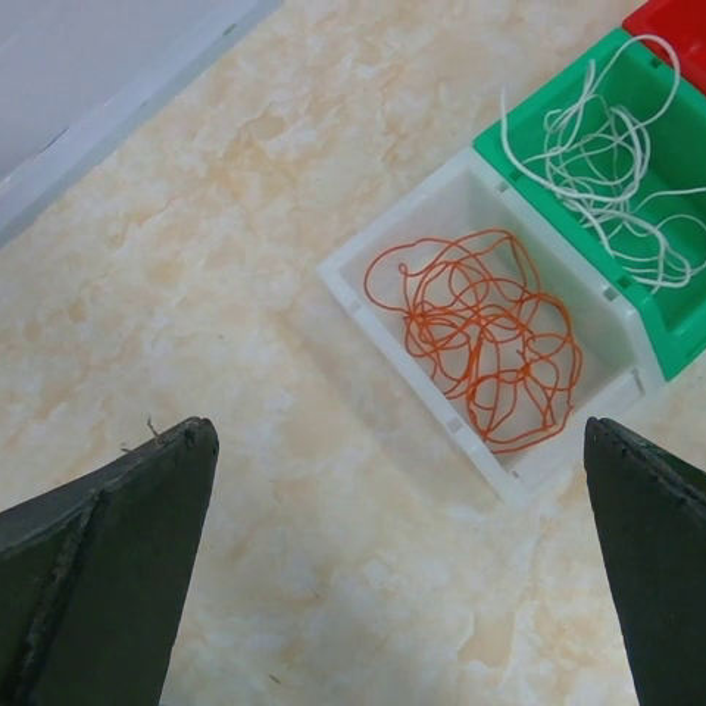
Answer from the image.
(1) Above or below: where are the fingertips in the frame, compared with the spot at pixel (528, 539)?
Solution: above
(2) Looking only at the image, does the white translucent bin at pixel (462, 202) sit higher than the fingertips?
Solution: yes
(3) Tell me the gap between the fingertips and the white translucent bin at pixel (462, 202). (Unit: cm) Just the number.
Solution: 27.9
